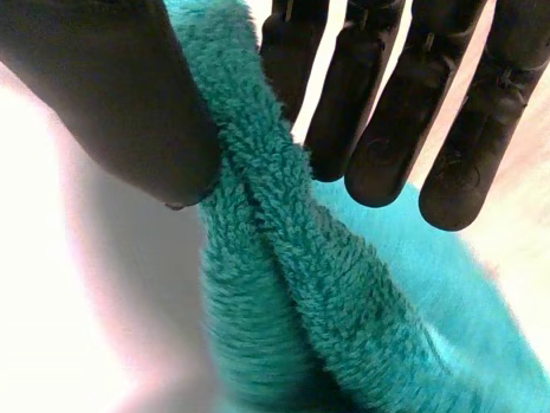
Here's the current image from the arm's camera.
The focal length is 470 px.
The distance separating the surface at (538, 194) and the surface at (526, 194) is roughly 0.5 in.
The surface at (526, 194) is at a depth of 22.1 in.
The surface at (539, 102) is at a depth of 21.9 in.
